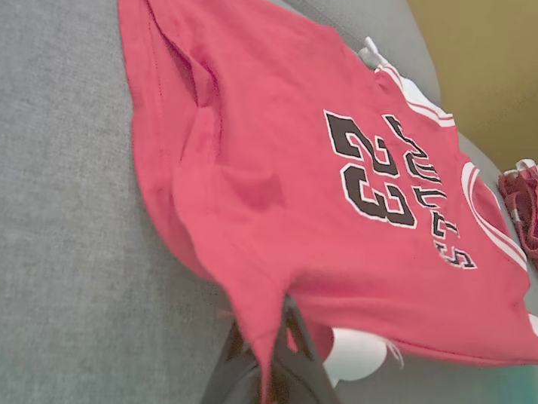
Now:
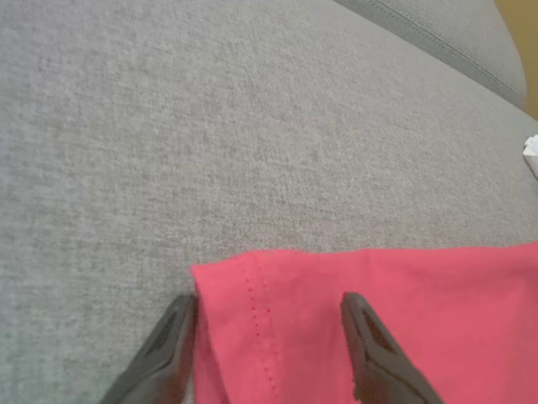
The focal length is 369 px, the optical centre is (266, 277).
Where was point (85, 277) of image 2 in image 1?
[58, 18]
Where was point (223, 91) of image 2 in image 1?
out of view
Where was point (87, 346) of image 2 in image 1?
[54, 41]
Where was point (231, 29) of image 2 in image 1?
out of view
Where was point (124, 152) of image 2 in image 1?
out of view
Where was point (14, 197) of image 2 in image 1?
out of view
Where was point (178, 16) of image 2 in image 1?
out of view
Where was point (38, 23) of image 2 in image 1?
out of view
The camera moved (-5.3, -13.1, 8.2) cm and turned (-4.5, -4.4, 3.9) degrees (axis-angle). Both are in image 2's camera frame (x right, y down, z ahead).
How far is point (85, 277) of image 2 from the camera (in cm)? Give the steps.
In image 1: (58, 18)
Lens distortion: too large to triangulate
Depth by eye ≈ 8.6 cm
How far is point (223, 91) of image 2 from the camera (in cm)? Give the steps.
In image 1: out of view, so can't triangulate
Depth by eye ≈ 13.3 cm
